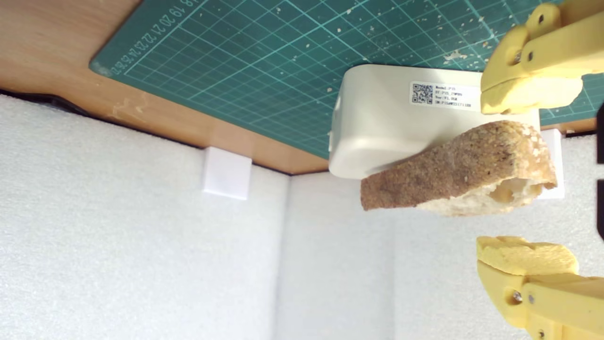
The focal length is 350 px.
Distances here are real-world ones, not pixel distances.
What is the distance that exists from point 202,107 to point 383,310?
33.5 centimetres

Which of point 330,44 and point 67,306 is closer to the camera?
point 330,44

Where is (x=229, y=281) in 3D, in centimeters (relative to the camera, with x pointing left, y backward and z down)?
(9.7, -53.8, 15.9)

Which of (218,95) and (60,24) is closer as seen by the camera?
(60,24)

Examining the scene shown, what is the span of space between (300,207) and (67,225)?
0.340 m

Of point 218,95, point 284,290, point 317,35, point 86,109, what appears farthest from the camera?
point 284,290

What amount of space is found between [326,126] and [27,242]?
13.70 inches

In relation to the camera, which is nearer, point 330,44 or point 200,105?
point 330,44

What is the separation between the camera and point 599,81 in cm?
24.3

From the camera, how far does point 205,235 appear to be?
519 mm

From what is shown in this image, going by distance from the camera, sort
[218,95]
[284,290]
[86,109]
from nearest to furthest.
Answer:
[218,95] → [86,109] → [284,290]

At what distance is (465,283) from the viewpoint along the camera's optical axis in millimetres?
390

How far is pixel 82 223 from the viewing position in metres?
0.416

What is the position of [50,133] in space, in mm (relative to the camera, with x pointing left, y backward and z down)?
(277, -403, -50)

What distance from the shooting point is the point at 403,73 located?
0.254 metres

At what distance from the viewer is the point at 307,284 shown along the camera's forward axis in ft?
1.829

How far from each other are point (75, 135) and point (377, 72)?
0.361m

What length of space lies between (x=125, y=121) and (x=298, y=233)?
315mm

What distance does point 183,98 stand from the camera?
1.173ft

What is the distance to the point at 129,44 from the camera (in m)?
0.269

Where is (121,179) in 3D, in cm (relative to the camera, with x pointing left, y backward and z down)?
(21.7, -45.0, 0.2)

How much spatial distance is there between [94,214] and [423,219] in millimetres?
404

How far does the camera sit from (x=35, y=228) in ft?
1.261
